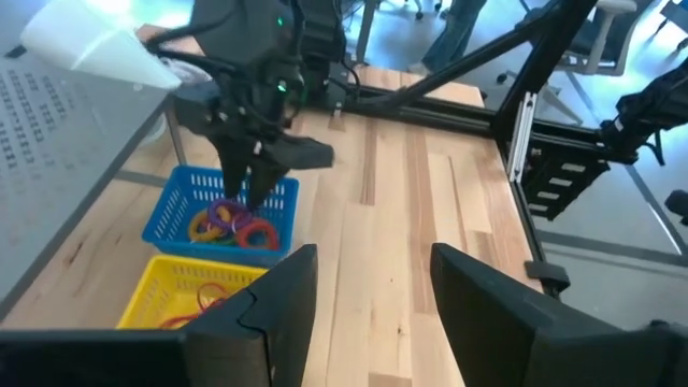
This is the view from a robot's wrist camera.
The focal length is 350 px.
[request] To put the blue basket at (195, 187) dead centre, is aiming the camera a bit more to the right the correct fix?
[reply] no
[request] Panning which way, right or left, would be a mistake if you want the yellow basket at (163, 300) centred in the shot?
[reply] right
